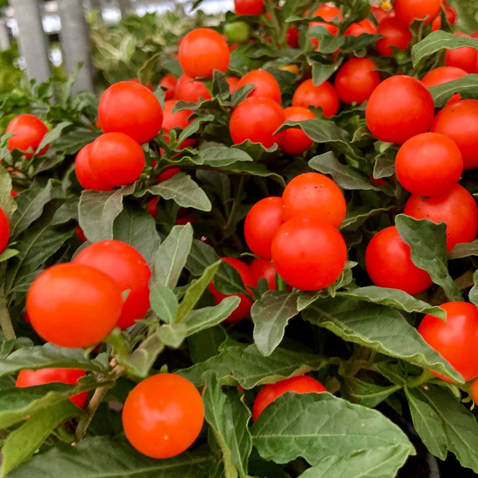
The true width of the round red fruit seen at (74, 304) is 2 centimetres.
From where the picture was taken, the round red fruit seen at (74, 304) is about 13 centimetres away.
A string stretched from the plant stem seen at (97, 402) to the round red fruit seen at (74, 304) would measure 4 centimetres.
